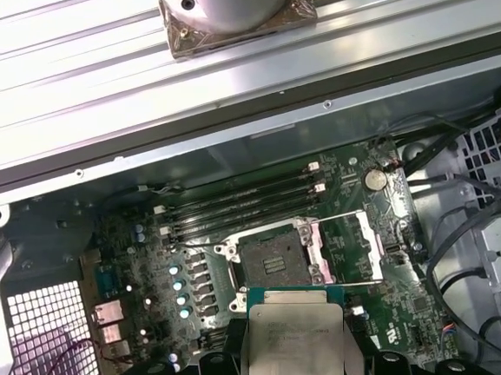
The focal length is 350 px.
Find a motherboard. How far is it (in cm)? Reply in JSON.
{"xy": [325, 219], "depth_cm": 29.7}
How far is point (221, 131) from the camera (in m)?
0.184
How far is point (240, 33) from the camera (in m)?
0.359
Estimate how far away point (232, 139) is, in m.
0.184
